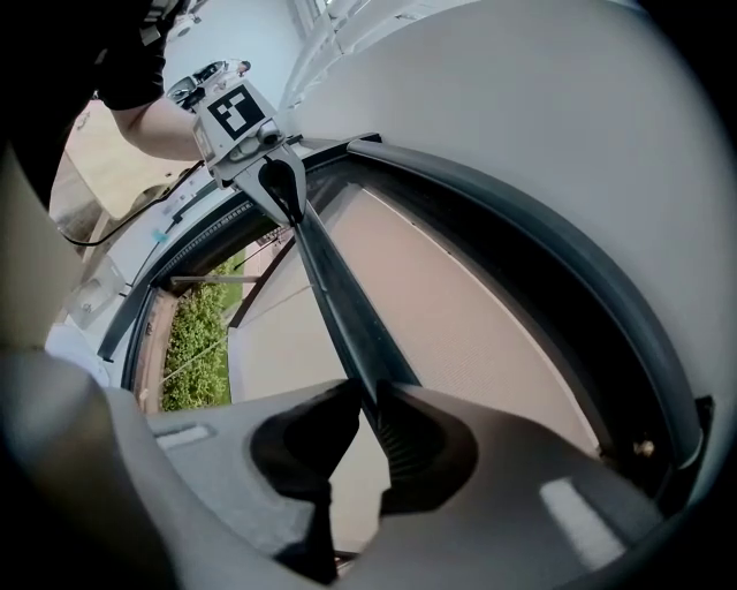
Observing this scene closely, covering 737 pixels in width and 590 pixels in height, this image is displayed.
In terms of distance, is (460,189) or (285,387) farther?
(285,387)

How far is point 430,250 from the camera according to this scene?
1.026 feet

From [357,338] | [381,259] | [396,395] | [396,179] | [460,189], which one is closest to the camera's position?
[396,395]

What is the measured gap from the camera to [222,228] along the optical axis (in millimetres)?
400

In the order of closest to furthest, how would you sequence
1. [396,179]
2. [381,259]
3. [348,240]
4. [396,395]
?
[396,395] < [396,179] < [381,259] < [348,240]

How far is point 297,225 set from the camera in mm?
229

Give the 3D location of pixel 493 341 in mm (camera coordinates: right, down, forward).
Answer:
(179, 68, 214)

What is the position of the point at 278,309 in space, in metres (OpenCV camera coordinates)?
(-0.286, 0.048, 0.509)

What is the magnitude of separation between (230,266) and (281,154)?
7536 millimetres

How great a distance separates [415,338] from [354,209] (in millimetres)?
392

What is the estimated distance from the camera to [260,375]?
0.458m

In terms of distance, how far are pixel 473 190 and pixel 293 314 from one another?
48.0 cm

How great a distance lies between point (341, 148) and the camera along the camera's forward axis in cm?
41.1

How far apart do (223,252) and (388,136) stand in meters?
0.627

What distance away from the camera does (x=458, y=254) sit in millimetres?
256

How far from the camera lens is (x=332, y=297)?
0.141 m

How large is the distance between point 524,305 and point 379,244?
0.296 m

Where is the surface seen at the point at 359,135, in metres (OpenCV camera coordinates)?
(-0.030, -0.509, 0.442)

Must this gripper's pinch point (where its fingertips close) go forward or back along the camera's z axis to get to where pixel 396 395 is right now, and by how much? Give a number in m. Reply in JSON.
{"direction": "back", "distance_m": 0.021}

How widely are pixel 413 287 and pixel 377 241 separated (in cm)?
14.9

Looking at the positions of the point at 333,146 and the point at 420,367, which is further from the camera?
the point at 333,146

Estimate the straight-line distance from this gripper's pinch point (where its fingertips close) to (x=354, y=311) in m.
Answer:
0.048

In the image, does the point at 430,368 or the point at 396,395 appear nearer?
the point at 396,395

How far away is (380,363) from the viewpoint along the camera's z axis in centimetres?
11.7

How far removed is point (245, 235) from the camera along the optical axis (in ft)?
1.526

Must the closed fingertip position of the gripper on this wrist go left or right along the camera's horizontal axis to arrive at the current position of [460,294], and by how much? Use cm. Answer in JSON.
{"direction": "right", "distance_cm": 15.3}

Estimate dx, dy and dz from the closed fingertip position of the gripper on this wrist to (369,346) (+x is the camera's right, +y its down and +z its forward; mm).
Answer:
(7, -15, 15)
